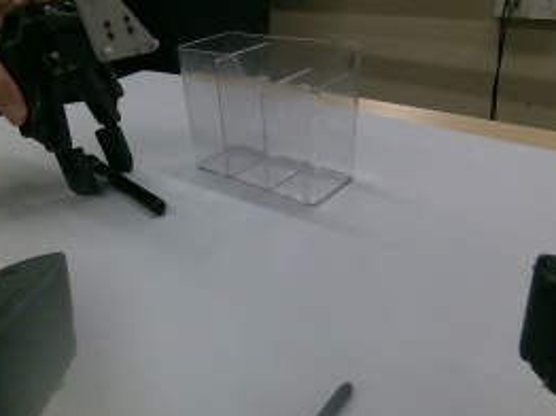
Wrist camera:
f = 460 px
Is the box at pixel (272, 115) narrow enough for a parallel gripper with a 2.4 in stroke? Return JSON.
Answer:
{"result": false}
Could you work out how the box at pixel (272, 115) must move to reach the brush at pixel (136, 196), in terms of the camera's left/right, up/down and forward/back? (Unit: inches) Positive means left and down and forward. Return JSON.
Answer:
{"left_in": 4.0, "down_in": 2.0, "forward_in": 1.4}
